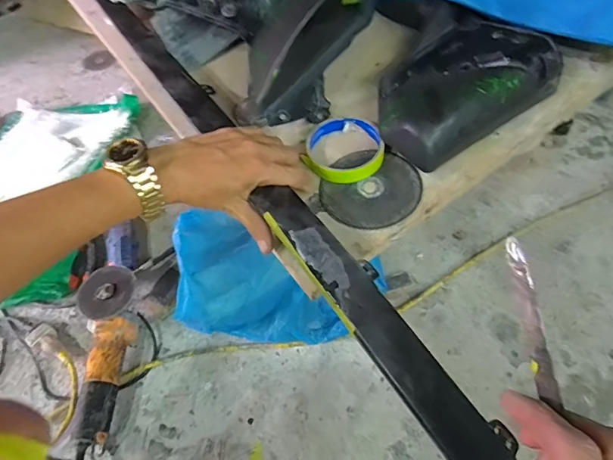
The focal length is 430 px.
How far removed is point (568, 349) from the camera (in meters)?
0.657

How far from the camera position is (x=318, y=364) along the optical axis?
73.8 centimetres

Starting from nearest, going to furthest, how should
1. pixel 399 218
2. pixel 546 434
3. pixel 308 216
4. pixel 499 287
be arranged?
pixel 546 434, pixel 308 216, pixel 399 218, pixel 499 287

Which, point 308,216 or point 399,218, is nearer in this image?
point 308,216

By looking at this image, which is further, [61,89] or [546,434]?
[61,89]

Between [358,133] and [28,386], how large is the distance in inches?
28.34

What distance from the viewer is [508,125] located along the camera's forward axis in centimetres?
47.7

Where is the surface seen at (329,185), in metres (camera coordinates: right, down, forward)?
(0.025, -0.047, 0.464)

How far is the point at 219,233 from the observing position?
77.9 cm

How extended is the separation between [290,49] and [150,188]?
210mm

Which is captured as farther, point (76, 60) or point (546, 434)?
point (76, 60)

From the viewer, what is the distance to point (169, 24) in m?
0.578

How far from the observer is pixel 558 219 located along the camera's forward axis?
852mm

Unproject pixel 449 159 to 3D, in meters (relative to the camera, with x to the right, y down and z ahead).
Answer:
(0.150, -0.074, 0.455)

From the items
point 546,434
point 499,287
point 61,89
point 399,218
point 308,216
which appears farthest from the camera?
point 61,89

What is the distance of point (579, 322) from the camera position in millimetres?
658

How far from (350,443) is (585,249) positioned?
1.842 ft

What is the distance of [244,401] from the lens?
28.20 inches

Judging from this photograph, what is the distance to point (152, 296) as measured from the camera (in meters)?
0.830

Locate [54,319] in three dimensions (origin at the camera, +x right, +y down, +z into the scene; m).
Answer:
(-0.480, 0.171, 0.826)

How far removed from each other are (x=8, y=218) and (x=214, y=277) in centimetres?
38.6

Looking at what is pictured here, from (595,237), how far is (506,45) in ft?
1.677

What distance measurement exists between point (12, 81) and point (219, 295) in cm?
108.7
